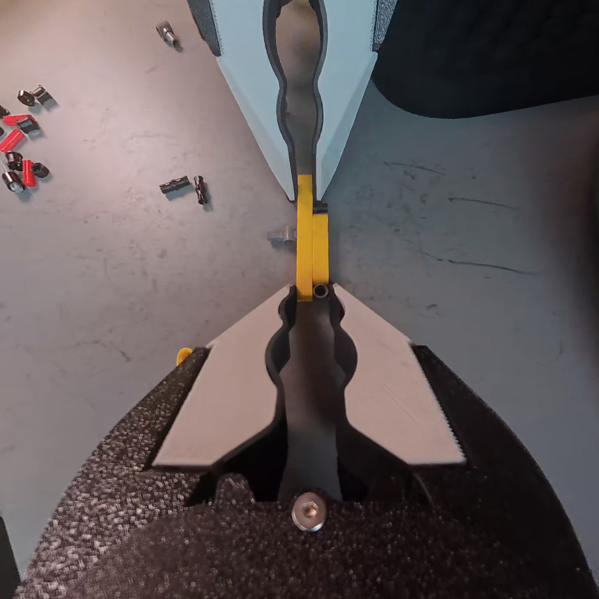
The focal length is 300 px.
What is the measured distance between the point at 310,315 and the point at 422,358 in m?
0.07

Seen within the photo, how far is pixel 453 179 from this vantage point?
0.552ft

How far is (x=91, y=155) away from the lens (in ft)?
0.63

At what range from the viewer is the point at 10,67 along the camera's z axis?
21.8cm

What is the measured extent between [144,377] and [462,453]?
0.466 feet

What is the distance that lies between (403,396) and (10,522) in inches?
7.13

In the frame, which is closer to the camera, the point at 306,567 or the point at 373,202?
the point at 306,567

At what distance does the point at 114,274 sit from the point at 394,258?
0.15 metres

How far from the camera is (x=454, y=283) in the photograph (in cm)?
15.1

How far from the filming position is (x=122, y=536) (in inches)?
2.02

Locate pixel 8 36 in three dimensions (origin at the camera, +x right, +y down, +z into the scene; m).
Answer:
(-0.191, -0.172, 0.226)

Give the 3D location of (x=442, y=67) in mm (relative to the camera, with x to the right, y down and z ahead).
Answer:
(78, -124, 167)

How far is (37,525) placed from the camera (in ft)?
0.44

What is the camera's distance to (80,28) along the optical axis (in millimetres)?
224

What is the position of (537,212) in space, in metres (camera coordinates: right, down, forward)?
(0.129, -0.046, 0.158)

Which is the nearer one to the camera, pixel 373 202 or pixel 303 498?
pixel 303 498

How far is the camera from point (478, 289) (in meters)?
0.15

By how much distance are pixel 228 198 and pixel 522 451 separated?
17.1cm

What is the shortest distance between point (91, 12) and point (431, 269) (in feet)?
0.93

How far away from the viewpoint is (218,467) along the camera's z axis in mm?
62
